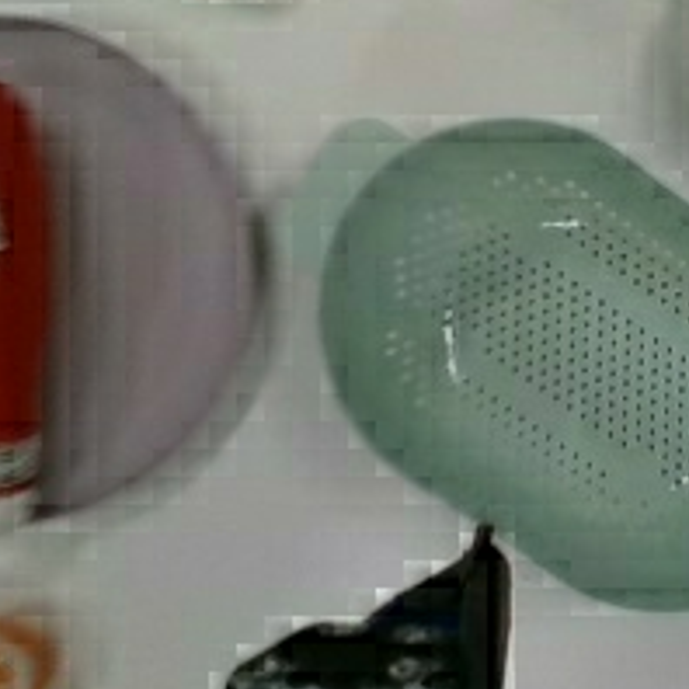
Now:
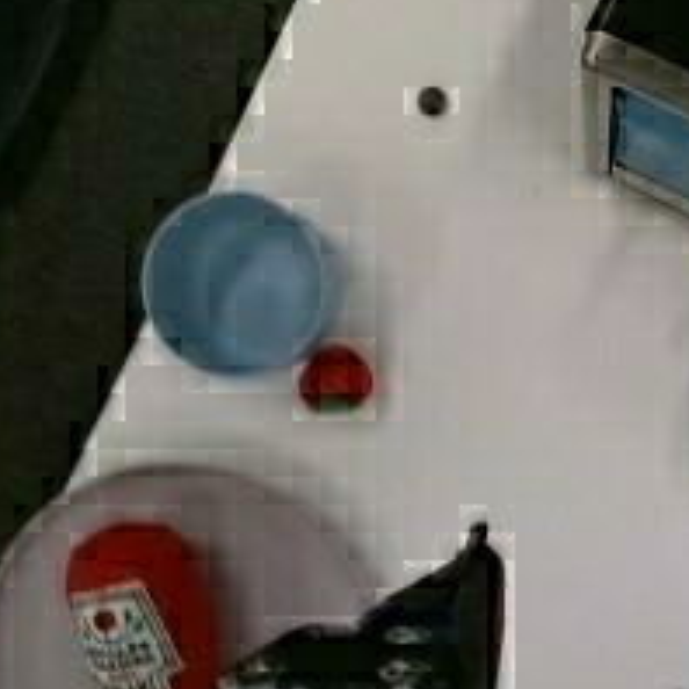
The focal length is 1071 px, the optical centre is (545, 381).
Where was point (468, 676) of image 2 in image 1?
on the gripper
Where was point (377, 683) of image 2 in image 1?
on the gripper
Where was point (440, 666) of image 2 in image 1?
on the gripper
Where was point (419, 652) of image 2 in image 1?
on the gripper
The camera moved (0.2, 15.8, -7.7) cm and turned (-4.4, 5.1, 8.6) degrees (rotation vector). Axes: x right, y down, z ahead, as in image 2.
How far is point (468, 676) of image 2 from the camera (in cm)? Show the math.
Match in image 1: it moves with the camera, so can't triangulate
Estimated depth ≈ 11.8 cm
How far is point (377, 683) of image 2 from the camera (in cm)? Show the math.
Match in image 1: it moves with the camera, so can't triangulate
Estimated depth ≈ 11.1 cm
